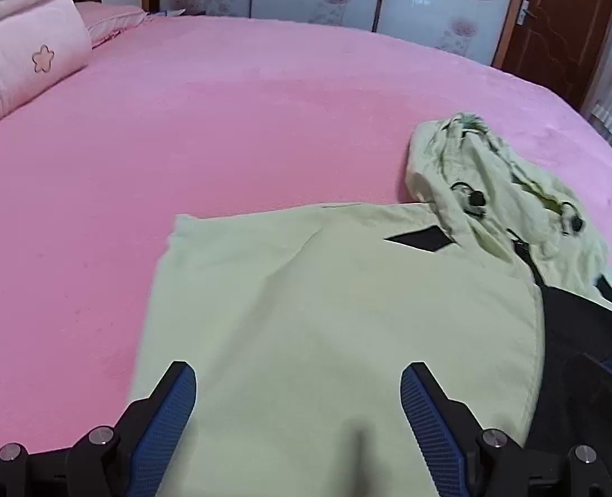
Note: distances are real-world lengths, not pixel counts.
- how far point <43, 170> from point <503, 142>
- about 24.1 inches
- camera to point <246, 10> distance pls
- about 65.4 inches
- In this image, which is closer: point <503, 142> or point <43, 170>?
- point <43, 170>
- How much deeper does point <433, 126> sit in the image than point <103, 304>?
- about 8.7 inches
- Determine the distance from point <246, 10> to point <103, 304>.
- about 81.6 inches
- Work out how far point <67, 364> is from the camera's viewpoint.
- about 6.6 inches
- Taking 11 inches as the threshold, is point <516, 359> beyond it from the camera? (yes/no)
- no
